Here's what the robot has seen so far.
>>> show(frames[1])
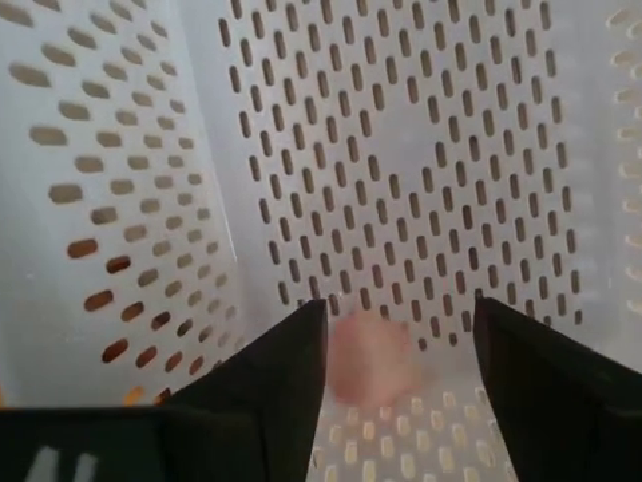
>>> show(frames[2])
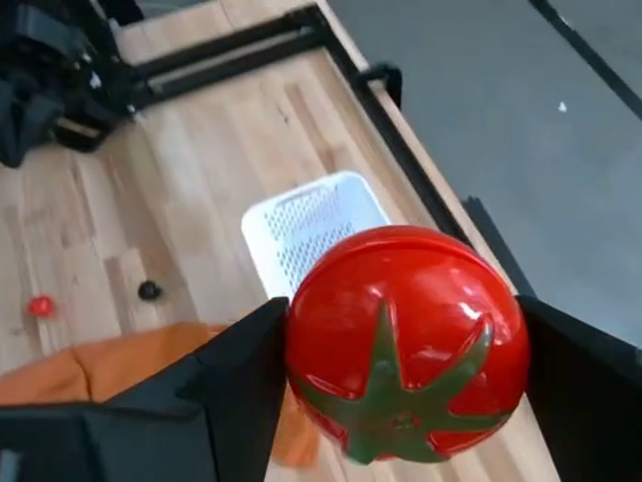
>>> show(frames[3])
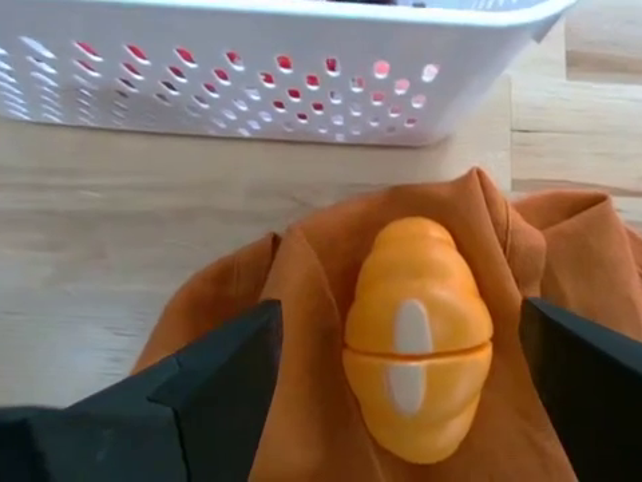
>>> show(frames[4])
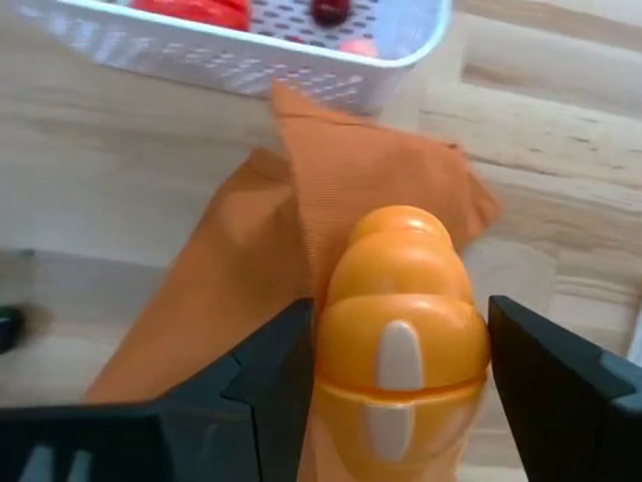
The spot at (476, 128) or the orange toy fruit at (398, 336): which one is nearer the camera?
The orange toy fruit at (398, 336).

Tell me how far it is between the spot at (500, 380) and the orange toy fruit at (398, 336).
27 millimeters.

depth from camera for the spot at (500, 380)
91 millimeters.

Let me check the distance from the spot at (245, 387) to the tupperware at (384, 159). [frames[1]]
95 millimeters.

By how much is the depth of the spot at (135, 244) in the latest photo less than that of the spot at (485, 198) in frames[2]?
1273 millimeters.

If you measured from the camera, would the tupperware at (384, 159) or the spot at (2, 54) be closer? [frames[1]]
The spot at (2, 54).

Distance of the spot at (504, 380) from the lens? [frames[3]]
130 millimeters.

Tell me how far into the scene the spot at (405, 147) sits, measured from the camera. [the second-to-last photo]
161 millimeters.

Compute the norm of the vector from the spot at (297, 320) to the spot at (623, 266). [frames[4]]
246 millimeters.

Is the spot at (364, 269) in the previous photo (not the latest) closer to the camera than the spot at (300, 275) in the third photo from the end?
Yep.

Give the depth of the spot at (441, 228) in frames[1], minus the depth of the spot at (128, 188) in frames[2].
-480 millimeters.

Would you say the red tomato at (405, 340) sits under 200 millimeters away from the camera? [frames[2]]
Yep.

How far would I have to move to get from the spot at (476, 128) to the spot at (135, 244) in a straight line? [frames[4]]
204 millimeters.

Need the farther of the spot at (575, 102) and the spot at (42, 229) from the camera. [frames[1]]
The spot at (575, 102).

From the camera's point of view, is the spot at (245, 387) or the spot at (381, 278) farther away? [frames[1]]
The spot at (381, 278).

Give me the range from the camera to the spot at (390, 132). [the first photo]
138 millimeters.

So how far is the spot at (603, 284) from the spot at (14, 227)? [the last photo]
334 millimeters.

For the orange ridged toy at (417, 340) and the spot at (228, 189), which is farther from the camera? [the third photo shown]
The spot at (228, 189).

